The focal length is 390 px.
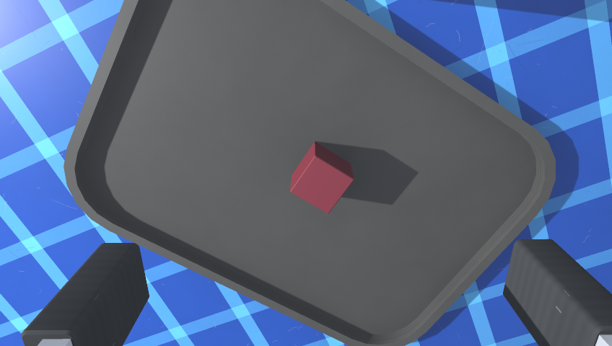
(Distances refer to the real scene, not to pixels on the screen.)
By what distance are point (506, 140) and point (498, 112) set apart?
0.03 meters

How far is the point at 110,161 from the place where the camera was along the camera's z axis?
26.4 centimetres

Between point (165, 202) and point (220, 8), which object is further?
point (165, 202)

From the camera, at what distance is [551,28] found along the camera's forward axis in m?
0.23

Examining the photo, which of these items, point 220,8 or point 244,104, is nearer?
point 220,8

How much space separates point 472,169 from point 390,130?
0.208 ft

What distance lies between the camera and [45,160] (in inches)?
10.53

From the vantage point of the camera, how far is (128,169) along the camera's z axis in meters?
0.27

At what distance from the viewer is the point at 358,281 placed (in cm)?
29.9

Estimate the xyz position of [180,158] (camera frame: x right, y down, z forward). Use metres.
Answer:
(-0.085, -0.010, 0.263)

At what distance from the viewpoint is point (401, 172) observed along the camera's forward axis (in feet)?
0.87

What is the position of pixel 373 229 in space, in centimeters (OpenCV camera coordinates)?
(4.9, 4.1, 28.1)

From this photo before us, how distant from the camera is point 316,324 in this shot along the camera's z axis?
302mm

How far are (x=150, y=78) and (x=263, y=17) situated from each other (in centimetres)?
8.0

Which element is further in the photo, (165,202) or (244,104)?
(165,202)

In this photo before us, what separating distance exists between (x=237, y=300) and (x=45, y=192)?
0.533ft

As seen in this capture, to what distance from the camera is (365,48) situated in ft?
0.77
